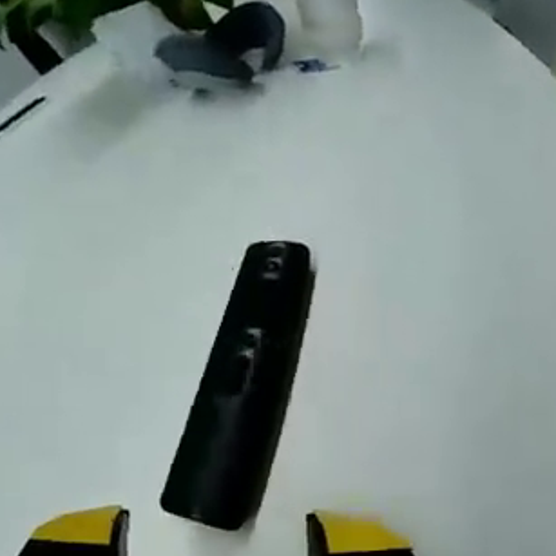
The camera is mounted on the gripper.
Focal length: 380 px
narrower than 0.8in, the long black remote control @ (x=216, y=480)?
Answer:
nope
